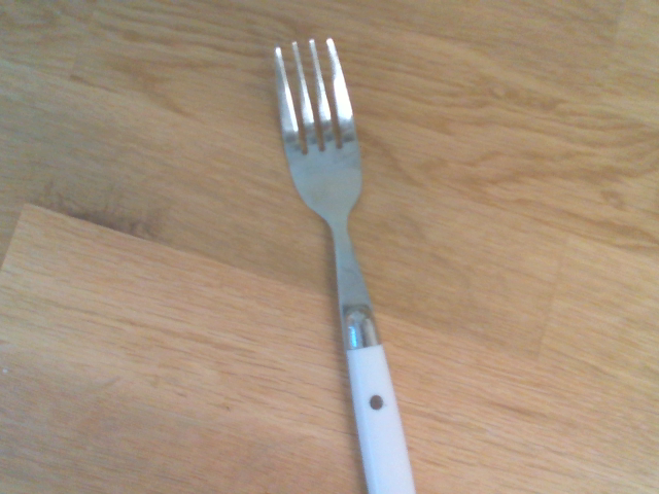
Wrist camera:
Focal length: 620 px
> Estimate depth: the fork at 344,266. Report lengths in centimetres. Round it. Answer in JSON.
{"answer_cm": 23}
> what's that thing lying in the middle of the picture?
a fork
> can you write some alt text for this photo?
a metal fork with a white handle lying on a wooden surface.
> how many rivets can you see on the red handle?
the handle's white, with one rivet showing
